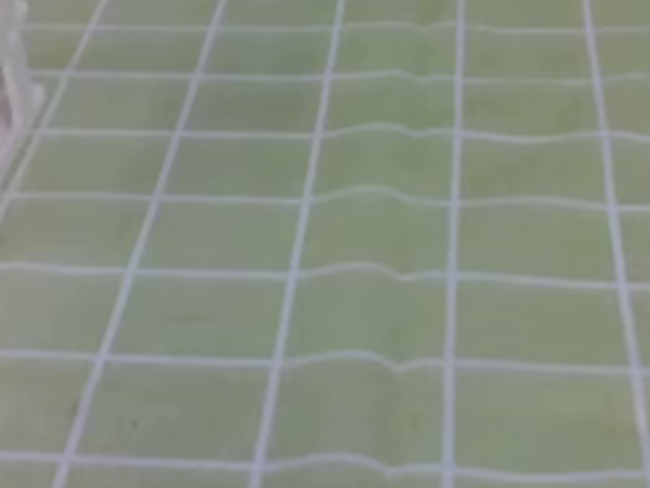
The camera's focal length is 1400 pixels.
Which is the far one, the point at (416, 254) or the point at (607, 433)? the point at (416, 254)
Give me the range from the camera to the point at (167, 212). around 41.9 cm
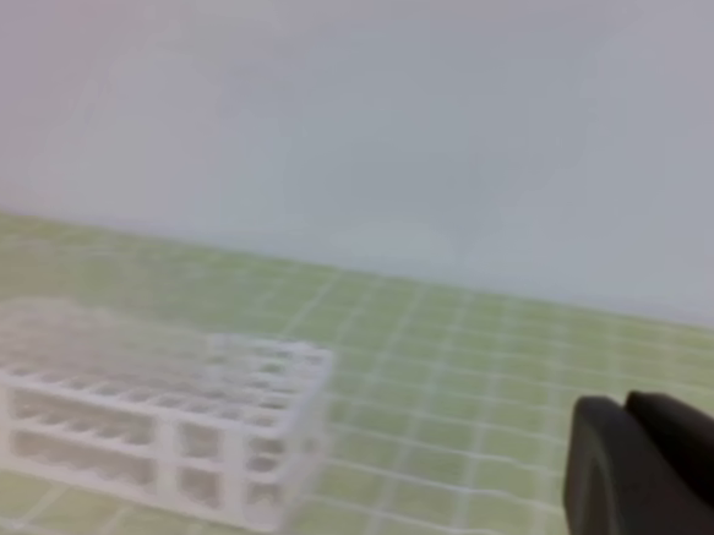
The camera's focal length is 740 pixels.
Give me the range from the camera to the point at (328, 268). around 81.2 cm
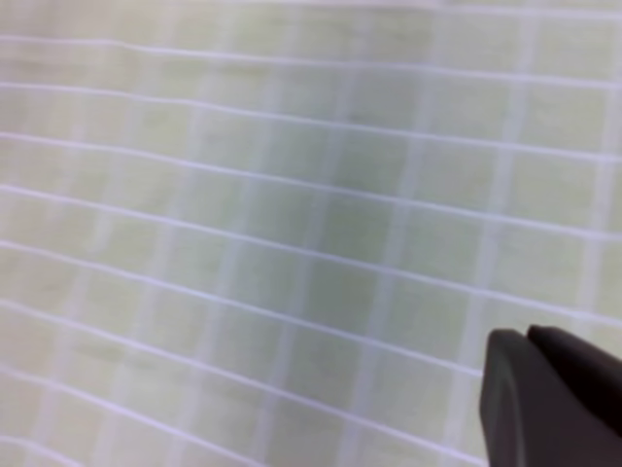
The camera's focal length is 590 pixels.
Give me the range from the camera to the point at (512, 264). around 29.2 cm
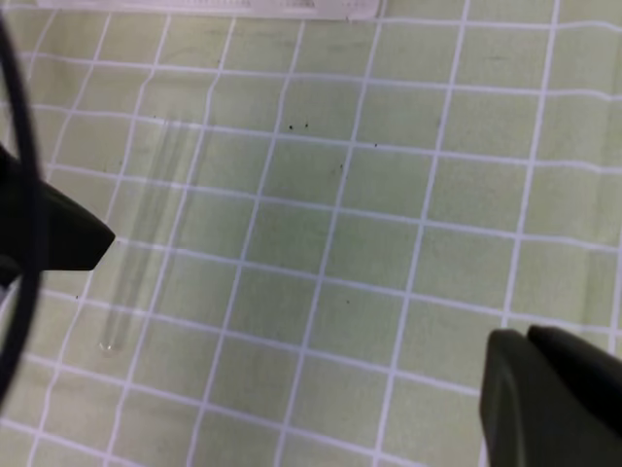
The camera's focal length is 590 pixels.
Give me the range from the camera to the point at (418, 96). around 32.2 cm
